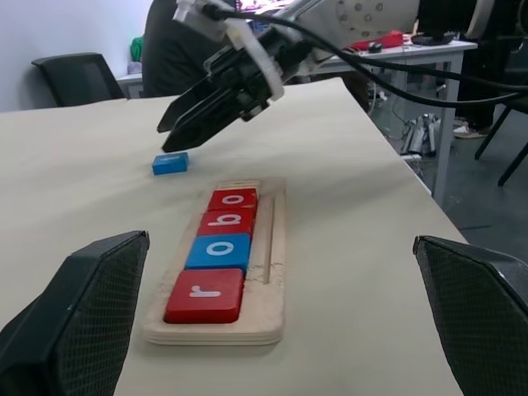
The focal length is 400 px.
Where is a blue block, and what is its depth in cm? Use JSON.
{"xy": [212, 251], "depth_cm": 20.2}
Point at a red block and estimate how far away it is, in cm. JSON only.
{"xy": [206, 296], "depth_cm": 17.0}
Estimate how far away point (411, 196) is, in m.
0.269
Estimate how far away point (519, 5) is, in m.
0.267
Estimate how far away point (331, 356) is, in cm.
14.8
